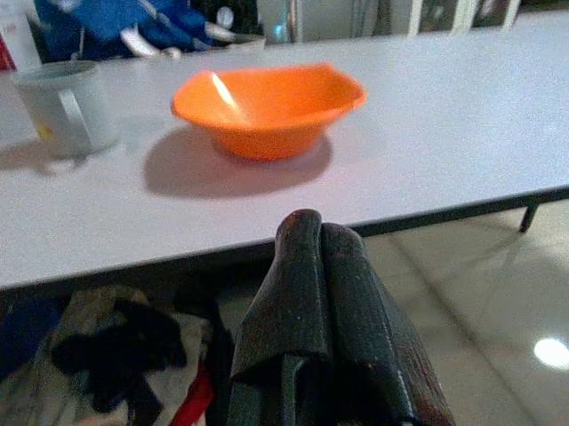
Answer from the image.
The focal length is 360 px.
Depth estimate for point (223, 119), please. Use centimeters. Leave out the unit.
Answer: 37.9
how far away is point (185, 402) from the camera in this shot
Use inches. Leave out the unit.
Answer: 25.1
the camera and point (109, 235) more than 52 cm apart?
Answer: no
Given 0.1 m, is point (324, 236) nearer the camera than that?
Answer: yes
